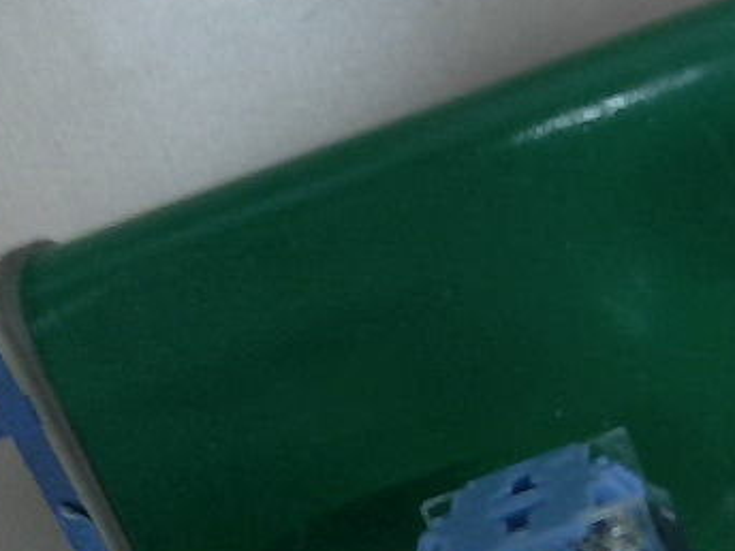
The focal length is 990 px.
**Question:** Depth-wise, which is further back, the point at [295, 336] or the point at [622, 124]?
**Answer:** the point at [295, 336]

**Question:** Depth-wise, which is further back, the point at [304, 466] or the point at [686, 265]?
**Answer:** the point at [304, 466]

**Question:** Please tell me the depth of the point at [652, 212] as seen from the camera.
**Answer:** 15.3 cm

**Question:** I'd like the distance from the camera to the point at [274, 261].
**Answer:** 17.0 cm

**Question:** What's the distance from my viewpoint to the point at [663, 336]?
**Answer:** 15.9 cm

